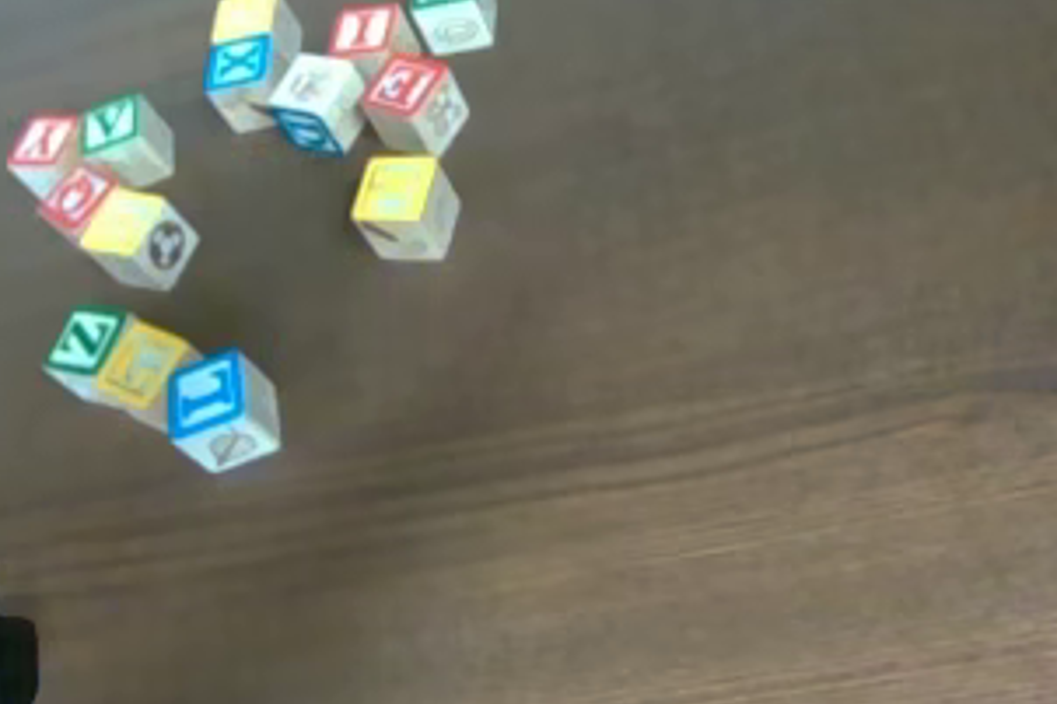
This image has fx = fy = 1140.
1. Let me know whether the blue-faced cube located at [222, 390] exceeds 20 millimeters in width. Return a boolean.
true
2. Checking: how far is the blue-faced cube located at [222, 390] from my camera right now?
0.419 meters
